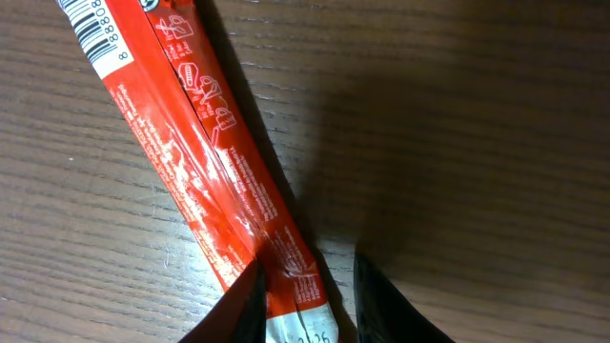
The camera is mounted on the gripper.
the slim red-orange packet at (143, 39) lateral offset from the gripper axis	Left 3.9 cm
remaining gripper advance to the slim red-orange packet	1.0 cm
